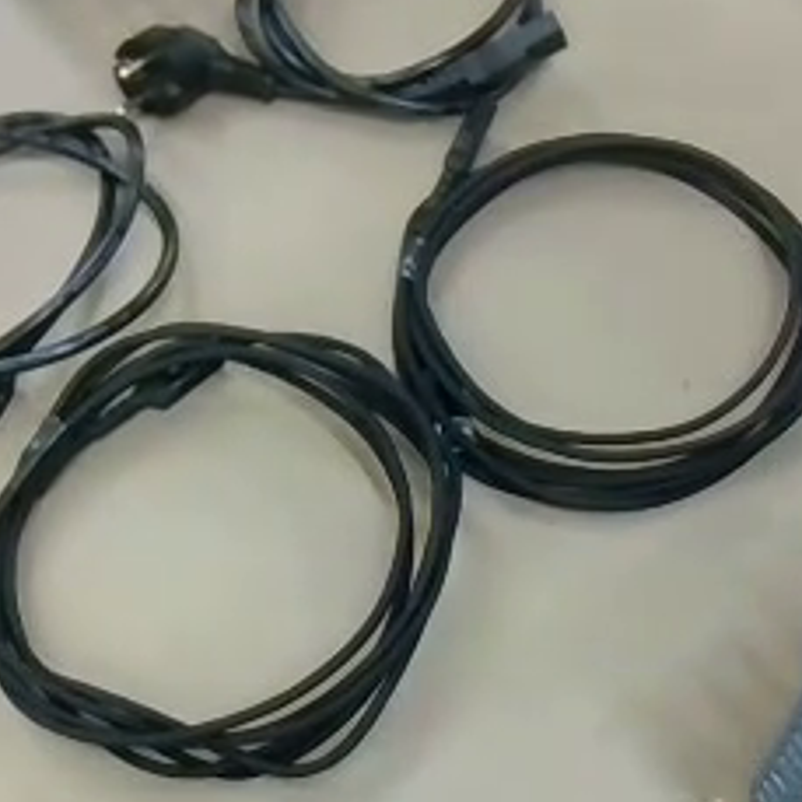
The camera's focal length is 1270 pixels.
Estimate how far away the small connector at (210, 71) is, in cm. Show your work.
Physical span ~ 6.3 cm
Edge pixels: (117, 71), (264, 71)
Span in the image = 264 - 117 = 147 px
Depth = focal length * physical span / span in the image = 1270 * 6.3 / 147 = 54.4 cm
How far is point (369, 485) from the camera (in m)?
0.445
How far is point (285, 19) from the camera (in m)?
0.519
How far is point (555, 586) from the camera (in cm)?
42.2
